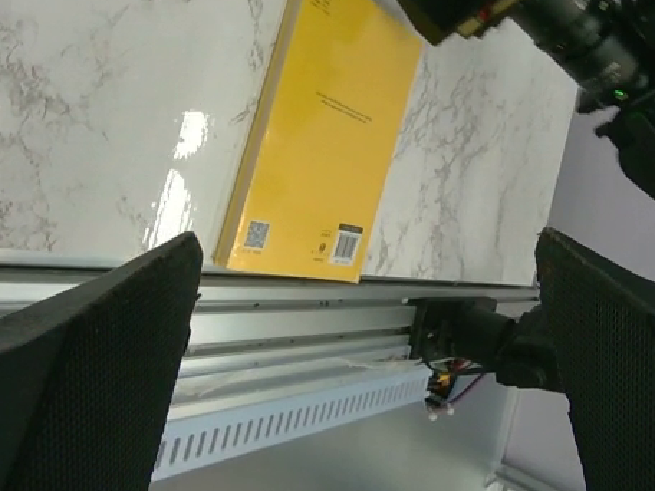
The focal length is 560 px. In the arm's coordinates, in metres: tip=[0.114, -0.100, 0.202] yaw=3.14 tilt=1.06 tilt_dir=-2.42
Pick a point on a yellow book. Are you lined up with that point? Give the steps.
Yellow book: pixel (302, 208)
Going straight down, the gripper lands at: (33, 150)
Error right in the image ~ 0.166 m
Error up in the image ~ -0.072 m
Image right, in the arm's axes = (cos(yaw), sin(yaw)) = (cos(3.14), sin(3.14)) = (-1.000, 0.002)
Image up, in the arm's axes = (-sin(yaw), cos(yaw)) = (-0.002, -1.000)
Move = error right * image right + error up * image up = 0.166 * (-1.000, 0.002) + (-0.072) * (-0.002, -1.000) = (-0.166, 0.072) m
Goal = tip + move = (0.114, -0.100) + (-0.166, 0.072) = (-0.052, -0.028) m
Distance to move = sqrt((-0.166)**2 + 0.072**2) = 0.181 m
Lined up (within 0.02 m)? 0.181 >= 0.02, so no
